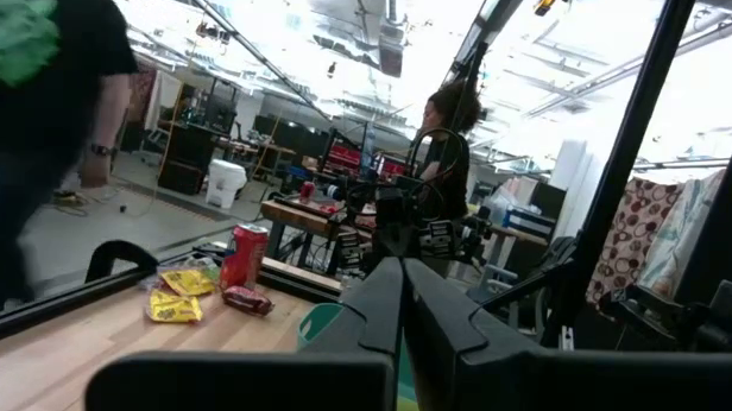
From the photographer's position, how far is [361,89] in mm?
5186

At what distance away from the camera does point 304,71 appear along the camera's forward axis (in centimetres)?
523.4

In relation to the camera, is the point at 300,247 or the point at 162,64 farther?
the point at 162,64

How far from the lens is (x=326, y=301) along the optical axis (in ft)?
2.535

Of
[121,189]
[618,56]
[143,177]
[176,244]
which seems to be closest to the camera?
[176,244]

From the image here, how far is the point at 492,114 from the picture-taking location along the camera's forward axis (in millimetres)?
5039

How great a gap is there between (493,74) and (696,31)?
7.019ft

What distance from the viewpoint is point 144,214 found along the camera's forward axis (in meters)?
4.032

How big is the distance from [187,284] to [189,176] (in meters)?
5.137

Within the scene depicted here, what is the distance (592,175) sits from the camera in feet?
15.273

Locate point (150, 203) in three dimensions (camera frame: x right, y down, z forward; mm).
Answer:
(-2528, -20, 4513)

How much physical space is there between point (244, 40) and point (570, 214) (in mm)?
4742

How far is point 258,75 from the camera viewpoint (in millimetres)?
5258

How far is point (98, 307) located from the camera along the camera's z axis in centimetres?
50.8

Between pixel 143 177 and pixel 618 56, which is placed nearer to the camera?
pixel 618 56

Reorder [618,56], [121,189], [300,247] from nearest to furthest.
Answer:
[300,247], [618,56], [121,189]

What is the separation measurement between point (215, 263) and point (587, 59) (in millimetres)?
4557

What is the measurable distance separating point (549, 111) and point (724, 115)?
1.763 m

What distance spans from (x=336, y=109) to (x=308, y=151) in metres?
0.698

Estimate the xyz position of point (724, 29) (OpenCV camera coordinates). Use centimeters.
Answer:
(262.1, -129.0, 279.0)

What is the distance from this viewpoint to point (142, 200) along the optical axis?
4513 millimetres

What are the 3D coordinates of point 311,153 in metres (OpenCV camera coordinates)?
(-0.756, -0.723, 5.422)

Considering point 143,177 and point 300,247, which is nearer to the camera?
point 300,247
